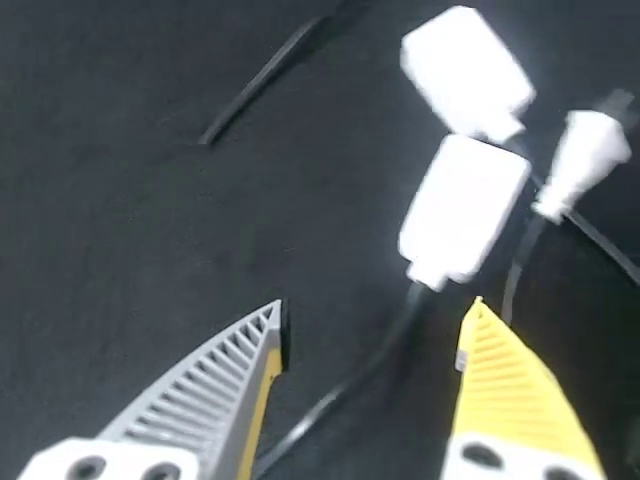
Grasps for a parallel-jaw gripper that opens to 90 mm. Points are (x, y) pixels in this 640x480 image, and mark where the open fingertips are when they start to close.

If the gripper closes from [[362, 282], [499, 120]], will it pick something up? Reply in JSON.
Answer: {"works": false, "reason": "blocked"}

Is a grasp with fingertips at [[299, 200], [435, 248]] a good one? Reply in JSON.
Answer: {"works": false, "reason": "finger_hits_object"}

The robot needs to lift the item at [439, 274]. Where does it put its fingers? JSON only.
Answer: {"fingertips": [[392, 194], [523, 252]]}

